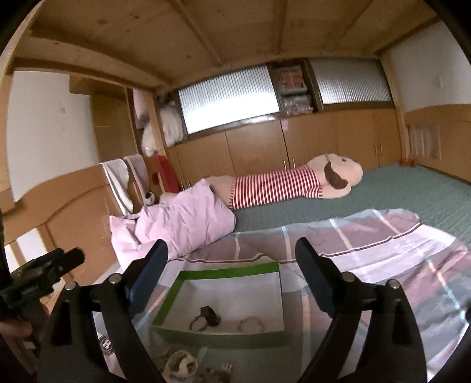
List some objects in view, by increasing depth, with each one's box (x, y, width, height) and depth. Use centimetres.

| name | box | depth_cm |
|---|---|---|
| green and white box | [152, 262, 134, 87] | 39.4 |
| white towel | [101, 159, 32, 56] | 75.1 |
| plush dog toy | [207, 154, 156, 56] | 87.9 |
| wooden cabinet | [335, 110, 43, 60] | 105.2 |
| wooden cabinet | [281, 113, 57, 55] | 111.9 |
| wooden cabinet | [226, 120, 63, 56] | 119.2 |
| wooden cabinet | [176, 132, 59, 54] | 127.4 |

